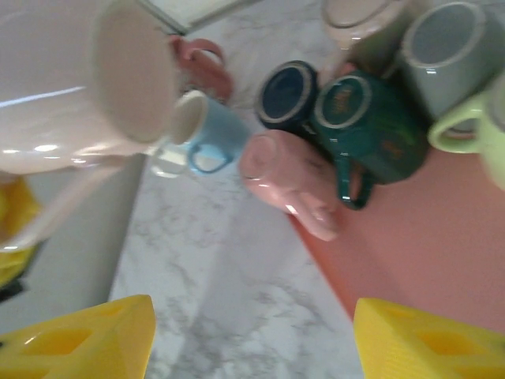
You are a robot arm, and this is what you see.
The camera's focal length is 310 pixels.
- Would a sideways shift to the camera's right take the gripper toward or away from the dark green mug near (364, 122)?
- Toward.
- Switching sharp focus from the light green mug near (484, 106) to the pink mug near (285, 171), should the focus distance move nearer or farther?
- Farther.
- If pixels are streamed from the bottom row upward, does the pink mug near (285, 171) arrive after the light green mug near (484, 106)?
- No.
- Suppose a robot drags the light green mug near (484, 106) a little to the left. Relative to the image, is that toward the centre or away from the centre?
- Toward the centre.
- Which direction word would mislead someone about where the pink mug near (285, 171) is relative to the dark green mug near (364, 122), left or right?
- Right.
- If the arm must approach the light green mug near (484, 106) from the side without crossing over the pink mug near (285, 171) in the image, should it come from the left or right?
- Right.
